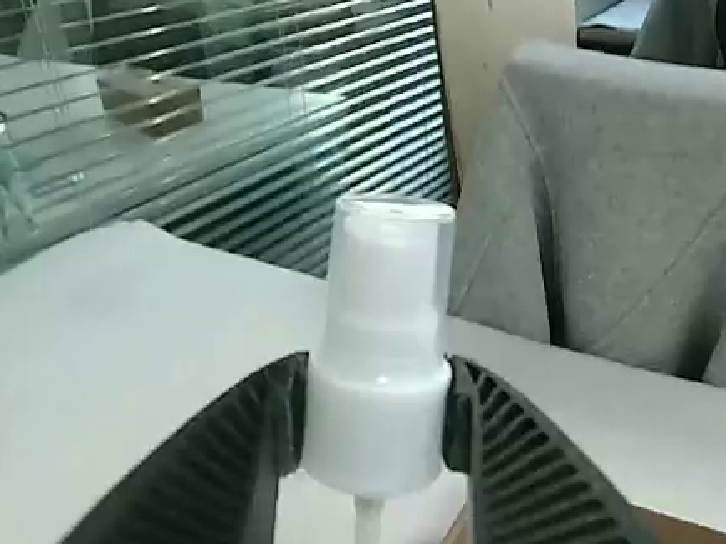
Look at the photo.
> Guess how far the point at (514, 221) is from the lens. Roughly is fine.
50 centimeters
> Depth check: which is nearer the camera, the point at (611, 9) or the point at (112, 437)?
the point at (112, 437)
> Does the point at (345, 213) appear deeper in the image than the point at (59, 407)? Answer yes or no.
no
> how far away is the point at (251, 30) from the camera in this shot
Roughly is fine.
87 centimeters
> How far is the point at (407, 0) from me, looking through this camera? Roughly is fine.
107 centimeters
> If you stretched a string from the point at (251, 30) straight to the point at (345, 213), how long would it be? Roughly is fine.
80 centimeters
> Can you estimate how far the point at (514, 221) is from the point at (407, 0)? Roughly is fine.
67 centimeters
